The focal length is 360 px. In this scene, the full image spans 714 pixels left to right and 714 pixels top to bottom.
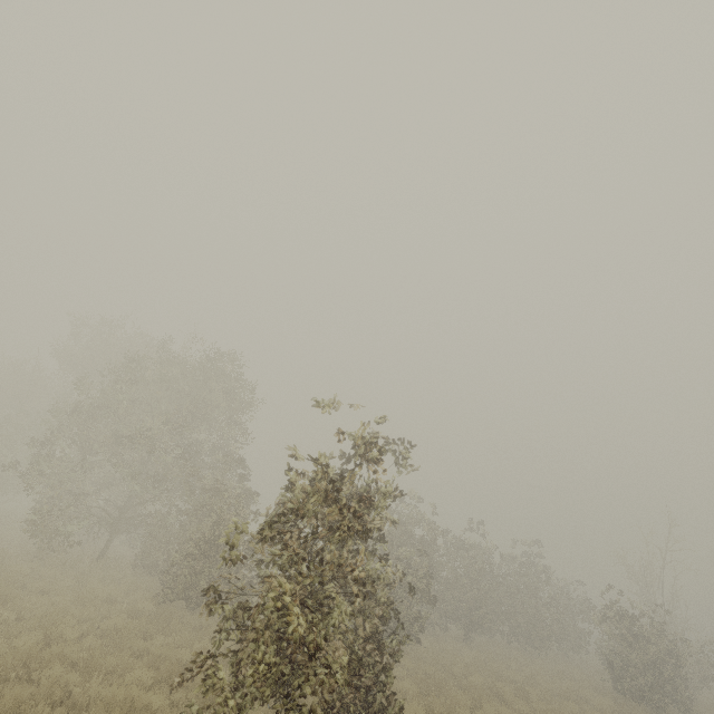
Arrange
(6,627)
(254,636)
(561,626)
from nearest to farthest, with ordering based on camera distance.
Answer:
(254,636), (6,627), (561,626)

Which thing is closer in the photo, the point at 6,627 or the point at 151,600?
the point at 6,627

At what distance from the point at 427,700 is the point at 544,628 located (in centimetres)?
1793

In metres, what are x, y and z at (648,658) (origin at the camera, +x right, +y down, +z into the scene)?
(13.89, 14.37, 17.00)

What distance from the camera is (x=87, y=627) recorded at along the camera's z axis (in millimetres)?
9859

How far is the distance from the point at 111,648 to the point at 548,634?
25.2 metres

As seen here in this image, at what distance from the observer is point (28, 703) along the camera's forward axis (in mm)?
5742

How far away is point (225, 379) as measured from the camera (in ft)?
68.4

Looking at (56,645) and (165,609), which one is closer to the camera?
(56,645)

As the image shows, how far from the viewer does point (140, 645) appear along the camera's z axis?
940 cm

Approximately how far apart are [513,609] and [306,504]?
2745 centimetres

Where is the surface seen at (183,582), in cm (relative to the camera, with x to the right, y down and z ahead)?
(-642, 836, 1322)

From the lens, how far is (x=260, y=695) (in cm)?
538

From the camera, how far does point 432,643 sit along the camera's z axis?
62.2 feet

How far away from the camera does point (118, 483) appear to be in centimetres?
2086

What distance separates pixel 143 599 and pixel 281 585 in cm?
1177

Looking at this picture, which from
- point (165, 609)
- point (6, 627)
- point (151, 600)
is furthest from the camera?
point (151, 600)

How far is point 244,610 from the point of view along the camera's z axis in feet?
19.5

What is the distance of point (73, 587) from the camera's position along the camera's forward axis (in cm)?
1323

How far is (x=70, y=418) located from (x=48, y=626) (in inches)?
439

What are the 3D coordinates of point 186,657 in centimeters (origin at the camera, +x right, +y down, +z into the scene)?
(-443, 783, 930)

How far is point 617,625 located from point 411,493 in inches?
463

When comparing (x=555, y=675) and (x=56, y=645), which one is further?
(x=555, y=675)
